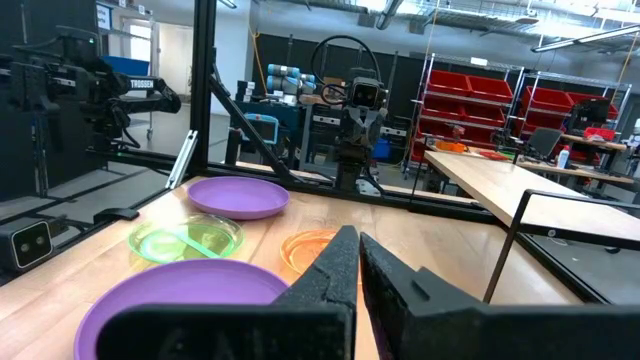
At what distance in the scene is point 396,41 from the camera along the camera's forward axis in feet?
14.334

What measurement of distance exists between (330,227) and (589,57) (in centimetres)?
529.6

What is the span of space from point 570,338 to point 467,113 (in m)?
4.362

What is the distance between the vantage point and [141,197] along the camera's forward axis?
8.649ft

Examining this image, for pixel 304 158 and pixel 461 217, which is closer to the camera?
pixel 461 217

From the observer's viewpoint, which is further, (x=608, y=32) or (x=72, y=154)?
(x=608, y=32)

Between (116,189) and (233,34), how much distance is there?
8.335ft

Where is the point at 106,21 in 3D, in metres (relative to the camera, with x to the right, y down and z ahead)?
(-2.450, -1.851, 3.673)

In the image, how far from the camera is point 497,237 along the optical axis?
660mm

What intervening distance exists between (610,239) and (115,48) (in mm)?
4793

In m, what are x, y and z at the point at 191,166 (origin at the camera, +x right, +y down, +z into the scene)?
(-0.296, -0.038, 0.743)

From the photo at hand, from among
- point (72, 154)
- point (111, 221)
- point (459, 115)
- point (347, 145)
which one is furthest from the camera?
point (459, 115)

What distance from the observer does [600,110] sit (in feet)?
11.484

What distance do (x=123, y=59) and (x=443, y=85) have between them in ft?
12.478

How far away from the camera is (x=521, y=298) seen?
1.477 feet

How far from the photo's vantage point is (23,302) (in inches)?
12.38

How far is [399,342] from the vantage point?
0.210 feet

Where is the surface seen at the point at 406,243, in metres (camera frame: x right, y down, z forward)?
(0.152, 0.107, 0.571)

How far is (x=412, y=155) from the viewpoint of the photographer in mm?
4049

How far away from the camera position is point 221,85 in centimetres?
70.6

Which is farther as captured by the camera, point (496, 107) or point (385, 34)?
point (385, 34)

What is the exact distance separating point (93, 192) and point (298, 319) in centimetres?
315.9

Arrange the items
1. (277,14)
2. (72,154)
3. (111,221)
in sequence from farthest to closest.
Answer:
(277,14) > (72,154) > (111,221)
